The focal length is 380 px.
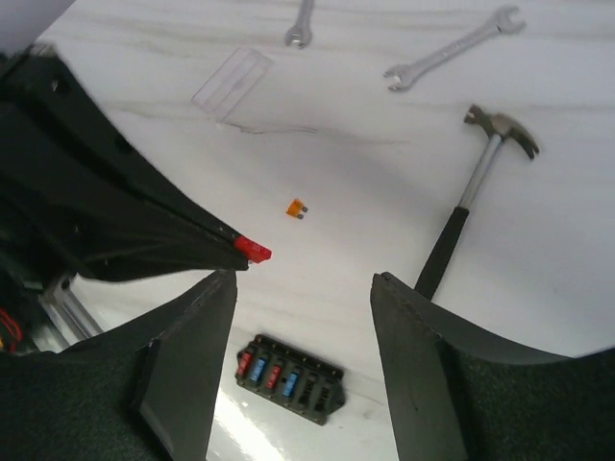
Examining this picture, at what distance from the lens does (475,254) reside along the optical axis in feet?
1.206

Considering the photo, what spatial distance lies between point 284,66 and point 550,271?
373 millimetres

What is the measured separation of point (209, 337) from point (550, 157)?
1.303 ft

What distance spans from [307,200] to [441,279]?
0.526ft

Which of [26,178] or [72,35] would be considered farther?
[72,35]

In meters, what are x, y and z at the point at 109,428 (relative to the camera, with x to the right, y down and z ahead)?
(-0.032, 0.031, 0.059)

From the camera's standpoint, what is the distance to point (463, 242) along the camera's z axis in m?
0.372

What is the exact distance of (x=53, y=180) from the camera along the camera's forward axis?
0.144 metres

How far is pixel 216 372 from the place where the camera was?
0.119 m

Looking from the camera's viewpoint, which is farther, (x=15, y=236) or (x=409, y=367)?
(x=15, y=236)

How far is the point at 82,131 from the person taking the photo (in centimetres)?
15.7

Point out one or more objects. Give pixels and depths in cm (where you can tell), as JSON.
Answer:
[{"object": "fuse box", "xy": [288, 377], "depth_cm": 33.9}, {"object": "hammer", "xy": [477, 181], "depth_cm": 37.4}, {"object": "orange fuse", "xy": [298, 207], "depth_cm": 41.3}, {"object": "clear plastic cover", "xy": [232, 81]}]

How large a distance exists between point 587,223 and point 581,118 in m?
0.112

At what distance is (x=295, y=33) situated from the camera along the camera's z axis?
0.478m

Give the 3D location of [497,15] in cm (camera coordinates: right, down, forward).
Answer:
(21.6, -25.0, 43.0)

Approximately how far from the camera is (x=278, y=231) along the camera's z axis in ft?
1.347

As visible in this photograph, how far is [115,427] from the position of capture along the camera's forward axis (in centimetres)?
6.1

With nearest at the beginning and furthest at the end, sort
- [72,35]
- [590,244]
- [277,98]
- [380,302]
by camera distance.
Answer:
[380,302], [590,244], [277,98], [72,35]
